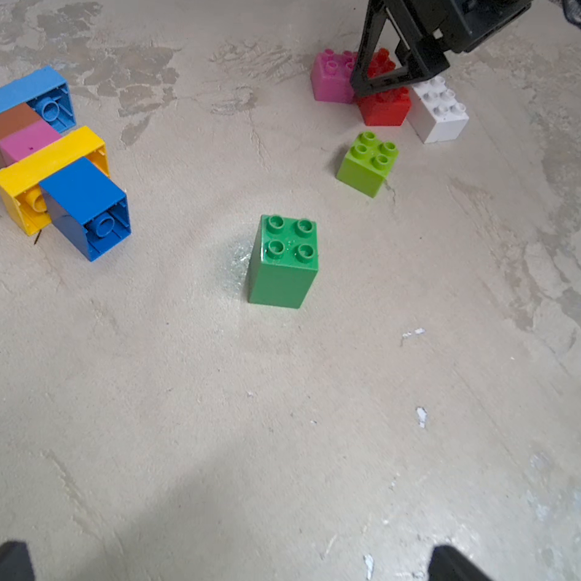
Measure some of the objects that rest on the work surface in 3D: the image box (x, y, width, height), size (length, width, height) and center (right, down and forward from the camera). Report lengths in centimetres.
1. green toy block: [248, 215, 71, 93], [3.3, 3.2, 4.0], [-0.7, -1.1, 23.7] cm

